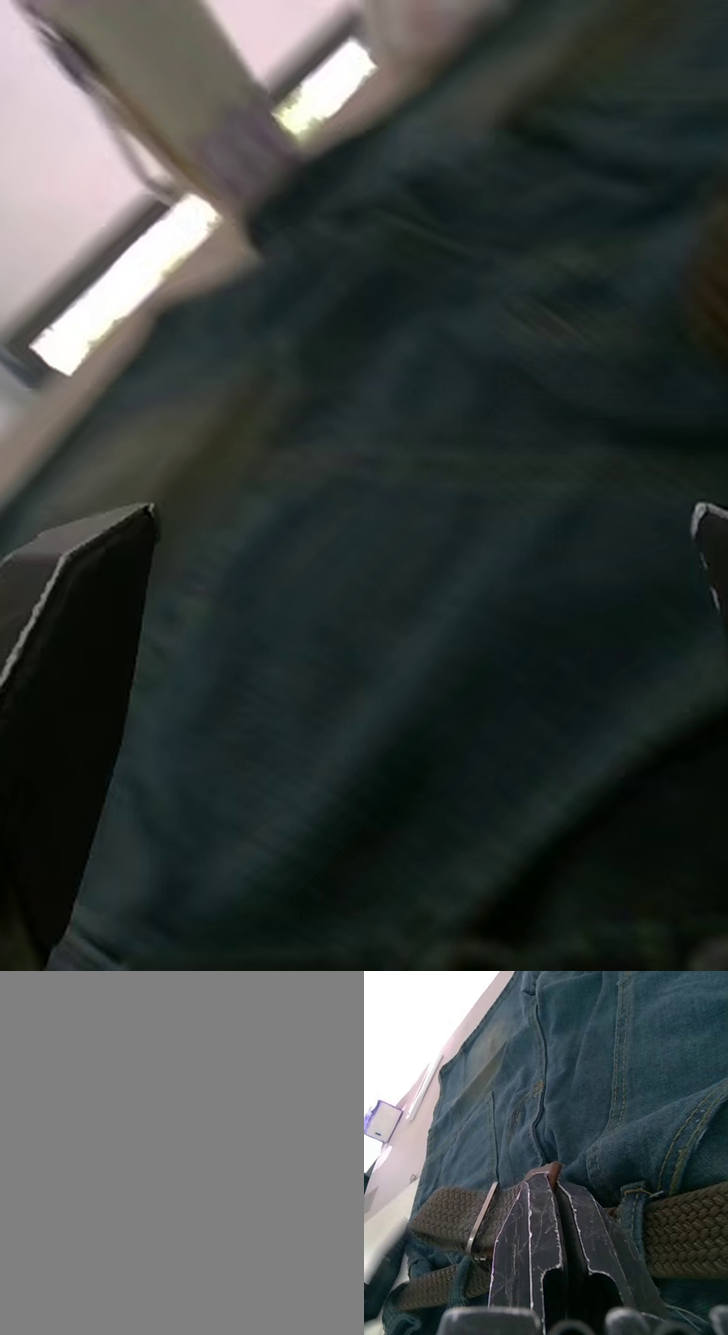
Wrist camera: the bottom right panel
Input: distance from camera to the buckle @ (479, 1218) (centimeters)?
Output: Roughly 12.9 centimeters
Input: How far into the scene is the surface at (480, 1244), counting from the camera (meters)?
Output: Roughly 0.122 meters
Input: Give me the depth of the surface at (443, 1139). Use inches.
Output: Roughly 16.1 inches
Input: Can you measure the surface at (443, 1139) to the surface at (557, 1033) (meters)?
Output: Roughly 0.234 meters
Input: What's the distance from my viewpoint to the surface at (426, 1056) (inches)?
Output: Roughly 35.1 inches
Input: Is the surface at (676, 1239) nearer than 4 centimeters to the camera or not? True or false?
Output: False
